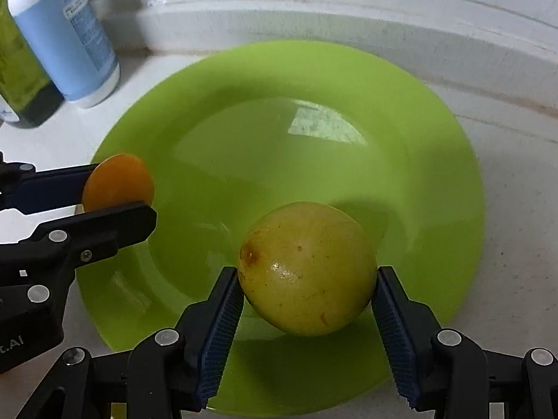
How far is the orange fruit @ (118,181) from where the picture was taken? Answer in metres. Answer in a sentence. The orange fruit @ (118,181) has a depth from the camera of 0.126 m.
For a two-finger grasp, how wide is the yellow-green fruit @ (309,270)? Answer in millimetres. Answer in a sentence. The breadth of the yellow-green fruit @ (309,270) is about 44 mm.
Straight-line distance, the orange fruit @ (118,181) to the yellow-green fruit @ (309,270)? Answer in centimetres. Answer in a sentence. The vector from the orange fruit @ (118,181) to the yellow-green fruit @ (309,270) has a length of 9.2 cm.
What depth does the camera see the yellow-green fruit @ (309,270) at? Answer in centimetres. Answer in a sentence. Looking through the camera, the yellow-green fruit @ (309,270) is about 9.4 cm away.
